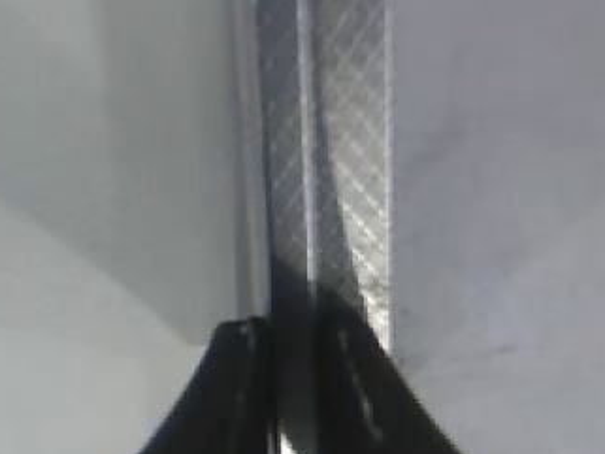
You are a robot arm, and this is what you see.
> Q: distance between the blackboard @ (598, 102) and the point at (8, 178)?
Estimated: 74 mm.
> 260 mm — is the blackboard @ (598, 102) closer than that to the camera?
yes
> what is distance between the point at (245, 93) and the point at (306, 223)
Best guess: 18 mm.
> checking depth order, the point at (577, 439) or the point at (29, 142) nearer the camera?
The point at (29, 142).
> Checking: how far is the point at (530, 17) from my camera right now?
About 110 mm from the camera.
> What's the camera's distance to the point at (575, 232)?
Depth: 125 mm.
